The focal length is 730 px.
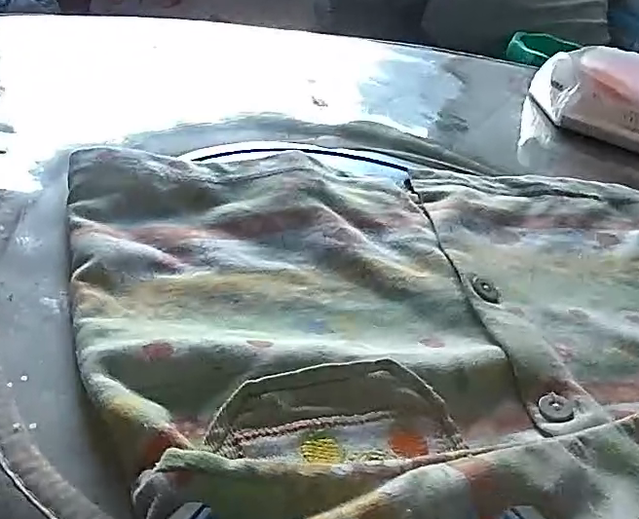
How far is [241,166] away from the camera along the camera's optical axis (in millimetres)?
340

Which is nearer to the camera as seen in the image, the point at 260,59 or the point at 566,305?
the point at 566,305

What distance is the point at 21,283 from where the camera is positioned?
24.4cm

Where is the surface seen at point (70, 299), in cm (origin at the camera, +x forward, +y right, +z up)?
(24.1, -8.6, -1.2)

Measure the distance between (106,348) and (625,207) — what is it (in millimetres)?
314

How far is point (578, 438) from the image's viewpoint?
21.7cm

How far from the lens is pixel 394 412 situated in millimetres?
226

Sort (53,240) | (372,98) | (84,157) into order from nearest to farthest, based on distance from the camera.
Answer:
(53,240), (84,157), (372,98)

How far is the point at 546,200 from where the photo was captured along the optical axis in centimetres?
39.2

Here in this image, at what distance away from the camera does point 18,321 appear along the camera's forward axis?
0.747 ft

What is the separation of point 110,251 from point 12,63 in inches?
8.88

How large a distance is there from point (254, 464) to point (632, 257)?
0.863 feet

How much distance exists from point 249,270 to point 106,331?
0.231ft

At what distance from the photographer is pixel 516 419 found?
239 millimetres

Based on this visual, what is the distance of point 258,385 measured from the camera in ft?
0.720

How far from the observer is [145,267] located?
267mm

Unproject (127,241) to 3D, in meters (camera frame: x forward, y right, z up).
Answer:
(0.275, -0.074, 0.008)

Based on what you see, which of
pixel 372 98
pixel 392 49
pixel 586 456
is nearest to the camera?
pixel 586 456

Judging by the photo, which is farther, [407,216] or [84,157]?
[407,216]

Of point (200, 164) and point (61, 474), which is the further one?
point (200, 164)

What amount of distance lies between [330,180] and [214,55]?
0.616ft

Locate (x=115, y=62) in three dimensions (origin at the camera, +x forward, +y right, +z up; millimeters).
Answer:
(444, -131, 129)

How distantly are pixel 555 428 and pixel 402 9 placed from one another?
1.914 metres
